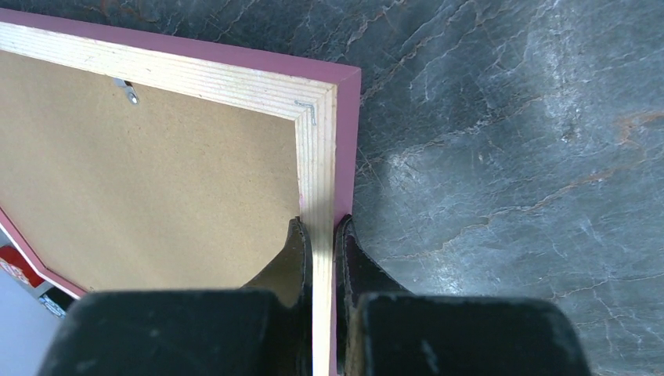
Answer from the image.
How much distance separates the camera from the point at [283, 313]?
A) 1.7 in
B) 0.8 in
A)
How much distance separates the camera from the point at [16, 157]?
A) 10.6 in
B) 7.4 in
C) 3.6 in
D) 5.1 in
A)
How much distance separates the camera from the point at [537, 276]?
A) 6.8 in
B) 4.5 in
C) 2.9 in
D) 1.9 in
A)
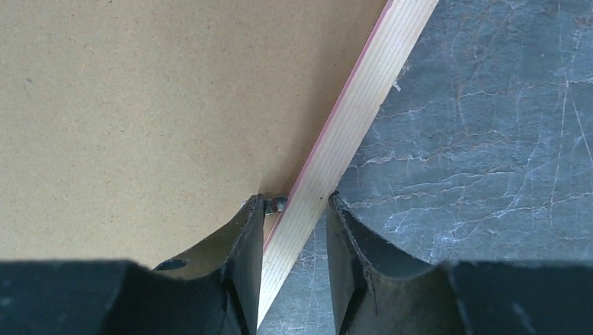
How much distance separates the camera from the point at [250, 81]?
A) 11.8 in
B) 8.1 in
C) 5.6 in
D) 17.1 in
C)
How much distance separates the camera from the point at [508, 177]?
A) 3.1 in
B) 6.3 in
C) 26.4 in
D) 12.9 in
B)
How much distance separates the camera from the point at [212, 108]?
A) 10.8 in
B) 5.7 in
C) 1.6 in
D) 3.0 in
B)
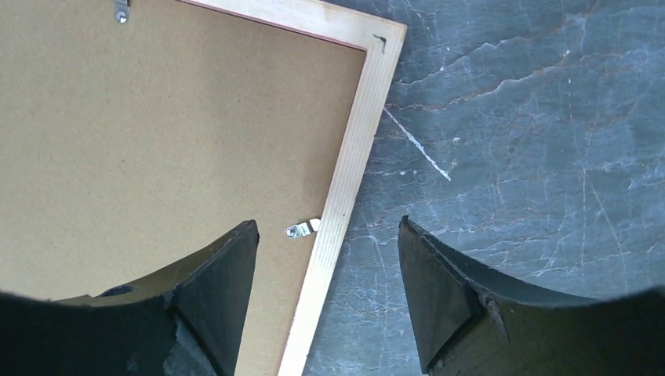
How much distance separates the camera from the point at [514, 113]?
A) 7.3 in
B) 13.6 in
A)
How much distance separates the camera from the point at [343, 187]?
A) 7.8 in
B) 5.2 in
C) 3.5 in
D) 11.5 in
A)
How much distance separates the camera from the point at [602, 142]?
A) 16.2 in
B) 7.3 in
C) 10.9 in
B)
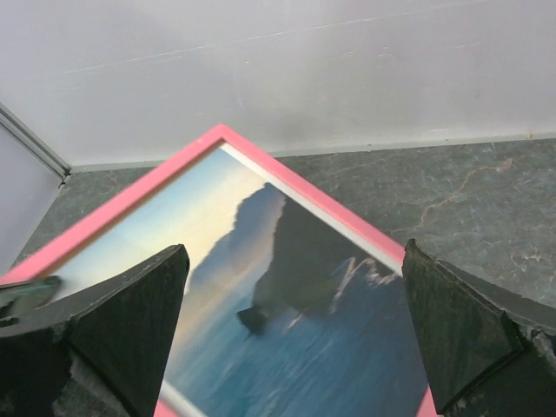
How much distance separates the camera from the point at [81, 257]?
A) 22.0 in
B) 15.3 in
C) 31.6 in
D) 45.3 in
B)
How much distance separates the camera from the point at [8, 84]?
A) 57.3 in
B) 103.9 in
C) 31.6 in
C)
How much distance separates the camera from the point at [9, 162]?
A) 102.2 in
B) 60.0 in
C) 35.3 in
C)
